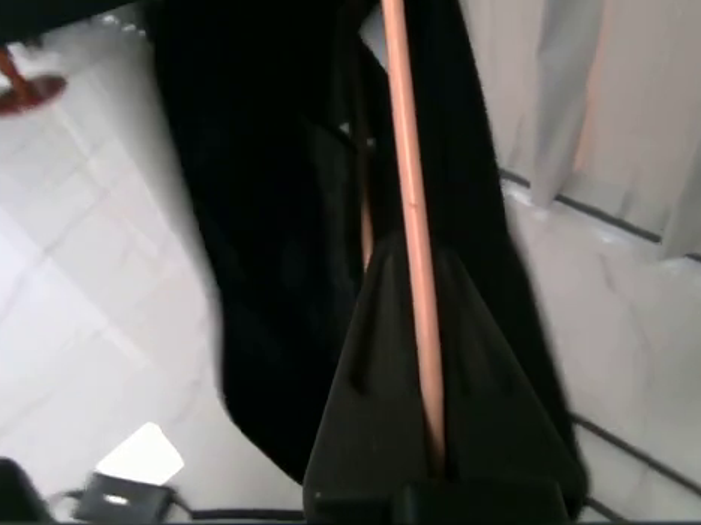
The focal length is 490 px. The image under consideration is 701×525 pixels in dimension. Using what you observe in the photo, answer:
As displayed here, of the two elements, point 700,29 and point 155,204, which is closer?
point 700,29

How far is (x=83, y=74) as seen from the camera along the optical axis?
2.757 metres

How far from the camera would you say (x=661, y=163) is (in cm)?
122.1

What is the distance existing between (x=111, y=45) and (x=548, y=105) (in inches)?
106.92

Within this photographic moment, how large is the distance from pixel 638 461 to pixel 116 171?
2073mm

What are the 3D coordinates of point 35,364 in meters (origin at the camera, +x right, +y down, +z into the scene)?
(-0.927, 0.300, 1.462)

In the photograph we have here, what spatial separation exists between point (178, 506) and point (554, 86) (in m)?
1.391

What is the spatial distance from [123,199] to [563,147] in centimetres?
159.4

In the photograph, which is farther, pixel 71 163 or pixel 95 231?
pixel 71 163

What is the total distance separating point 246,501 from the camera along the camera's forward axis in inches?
42.82

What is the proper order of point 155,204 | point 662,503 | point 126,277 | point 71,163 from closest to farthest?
1. point 662,503
2. point 126,277
3. point 155,204
4. point 71,163

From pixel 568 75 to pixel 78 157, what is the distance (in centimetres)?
200.1

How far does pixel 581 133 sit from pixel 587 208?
23.3 cm

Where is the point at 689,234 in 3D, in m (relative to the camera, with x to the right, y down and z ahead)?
(0.892, -0.075, 1.226)

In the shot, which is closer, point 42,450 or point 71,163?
point 42,450

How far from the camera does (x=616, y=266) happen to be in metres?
1.316

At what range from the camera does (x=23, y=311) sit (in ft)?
5.302

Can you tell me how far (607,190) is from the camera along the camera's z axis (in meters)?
1.382

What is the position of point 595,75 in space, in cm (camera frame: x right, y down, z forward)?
(63.6, -48.5, 122.2)

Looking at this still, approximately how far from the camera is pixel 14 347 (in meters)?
1.518

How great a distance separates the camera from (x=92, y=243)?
5.849 ft

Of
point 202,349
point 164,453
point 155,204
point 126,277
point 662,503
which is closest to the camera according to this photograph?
point 662,503

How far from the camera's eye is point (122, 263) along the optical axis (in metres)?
1.681
